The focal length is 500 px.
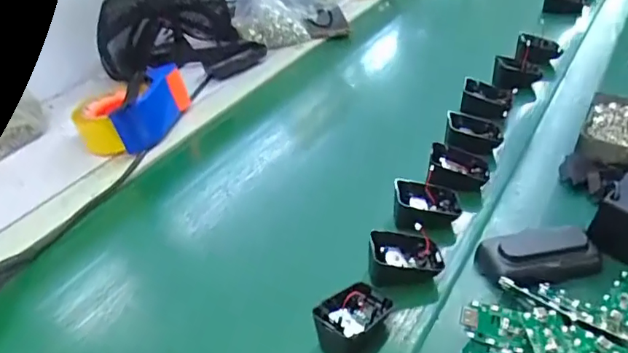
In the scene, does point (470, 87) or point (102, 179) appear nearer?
point (102, 179)

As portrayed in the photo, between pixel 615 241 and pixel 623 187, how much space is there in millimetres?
54

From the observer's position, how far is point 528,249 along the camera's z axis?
0.456 meters

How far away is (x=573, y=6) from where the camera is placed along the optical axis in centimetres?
107.7

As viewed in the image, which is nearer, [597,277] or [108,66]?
[597,277]

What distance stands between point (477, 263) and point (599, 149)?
217 mm

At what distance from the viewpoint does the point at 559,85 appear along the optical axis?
0.733 m

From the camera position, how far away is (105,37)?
78.3 centimetres

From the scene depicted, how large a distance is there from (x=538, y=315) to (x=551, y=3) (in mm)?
853

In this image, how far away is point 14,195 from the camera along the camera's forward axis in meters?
0.687

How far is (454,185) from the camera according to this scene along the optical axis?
57.1 centimetres

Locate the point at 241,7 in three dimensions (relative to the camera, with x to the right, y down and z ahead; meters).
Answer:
(-0.144, -0.336, 0.998)

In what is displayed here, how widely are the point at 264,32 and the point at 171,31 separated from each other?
0.602 ft

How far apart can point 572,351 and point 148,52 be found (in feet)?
2.710

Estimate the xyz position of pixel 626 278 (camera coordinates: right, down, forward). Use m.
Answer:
(0.285, 0.093, 0.457)

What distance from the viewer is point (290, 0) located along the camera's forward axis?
88.3 cm

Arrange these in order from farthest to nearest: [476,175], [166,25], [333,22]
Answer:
1. [333,22]
2. [166,25]
3. [476,175]

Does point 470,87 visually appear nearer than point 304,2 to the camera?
Yes

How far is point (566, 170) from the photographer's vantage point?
56.3 centimetres

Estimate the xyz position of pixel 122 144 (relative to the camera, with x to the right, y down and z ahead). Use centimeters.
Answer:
(-24.3, -4.0, 63.8)

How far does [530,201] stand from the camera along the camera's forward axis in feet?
1.805

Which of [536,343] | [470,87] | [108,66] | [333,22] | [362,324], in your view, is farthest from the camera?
[333,22]

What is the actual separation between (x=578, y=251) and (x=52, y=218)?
56.0 centimetres
